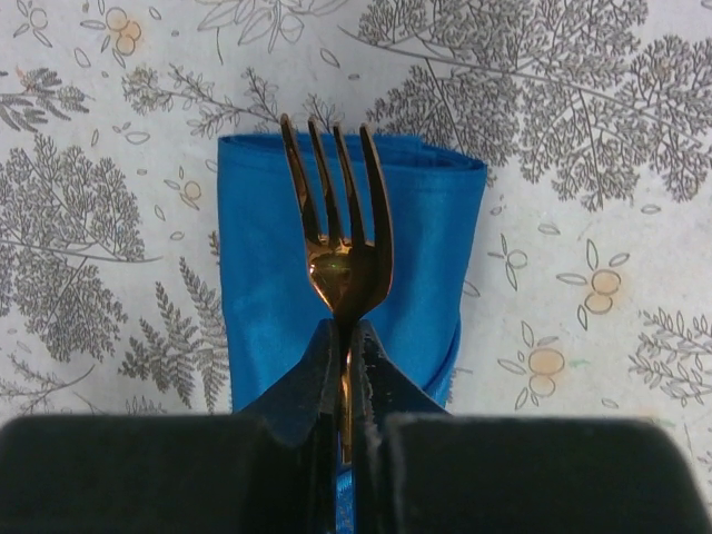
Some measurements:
- depth offset the spot at <177, 365> relative to the spot at <587, 326>: 1.7 inches
- distance from the spot at <314, 117> to the spot at <494, 175>: 2.7 inches
- depth offset the spot at <175, 386> relative to the spot at <494, 175>: 2.1 inches
